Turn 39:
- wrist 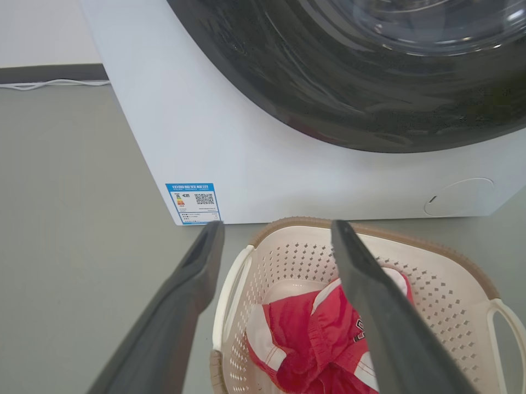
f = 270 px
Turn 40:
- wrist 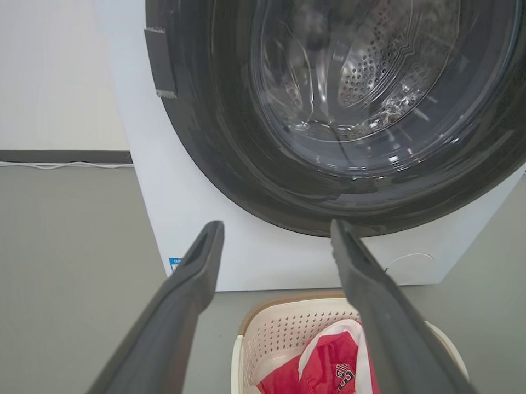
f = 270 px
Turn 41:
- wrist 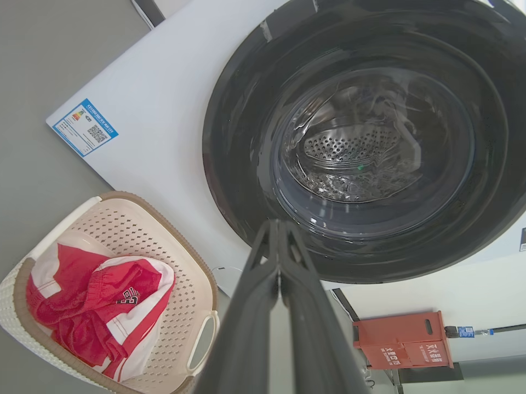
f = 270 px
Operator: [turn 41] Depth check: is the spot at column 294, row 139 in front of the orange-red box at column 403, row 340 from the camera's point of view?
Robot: yes
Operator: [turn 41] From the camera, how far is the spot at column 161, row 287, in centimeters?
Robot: 48.4 cm
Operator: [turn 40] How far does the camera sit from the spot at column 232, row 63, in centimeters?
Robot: 28.1 cm
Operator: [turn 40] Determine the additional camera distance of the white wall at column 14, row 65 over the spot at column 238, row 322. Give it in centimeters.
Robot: 25.0 cm
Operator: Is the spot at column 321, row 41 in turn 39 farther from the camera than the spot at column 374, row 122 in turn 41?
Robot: no
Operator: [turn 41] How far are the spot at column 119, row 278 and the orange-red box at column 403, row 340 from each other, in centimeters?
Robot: 135.4 cm
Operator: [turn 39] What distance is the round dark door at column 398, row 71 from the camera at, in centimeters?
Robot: 23.5 cm
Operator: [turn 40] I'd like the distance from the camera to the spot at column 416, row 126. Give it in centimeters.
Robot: 35.4 cm
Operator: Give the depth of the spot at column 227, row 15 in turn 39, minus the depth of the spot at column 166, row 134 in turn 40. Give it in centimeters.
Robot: -13.5 cm
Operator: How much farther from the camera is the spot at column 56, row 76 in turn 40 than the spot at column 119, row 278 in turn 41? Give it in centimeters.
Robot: 38.2 cm
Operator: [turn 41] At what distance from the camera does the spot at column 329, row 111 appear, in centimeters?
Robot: 37.9 cm
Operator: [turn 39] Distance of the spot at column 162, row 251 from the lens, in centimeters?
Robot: 47.8 cm
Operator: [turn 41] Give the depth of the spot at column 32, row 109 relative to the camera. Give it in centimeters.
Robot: 47.1 cm
